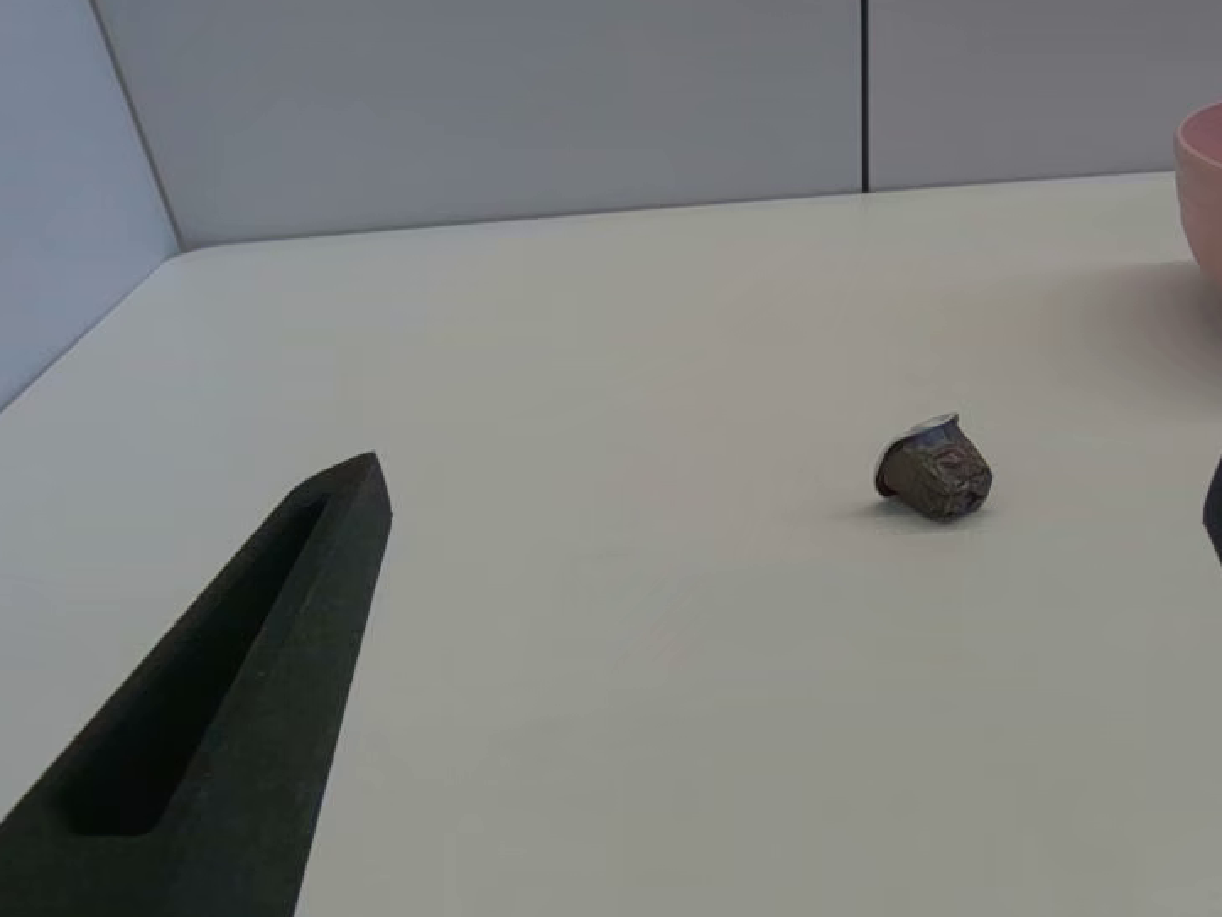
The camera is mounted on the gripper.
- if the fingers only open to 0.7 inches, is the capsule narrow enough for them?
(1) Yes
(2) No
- (2)
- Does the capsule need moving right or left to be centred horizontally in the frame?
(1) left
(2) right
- (1)
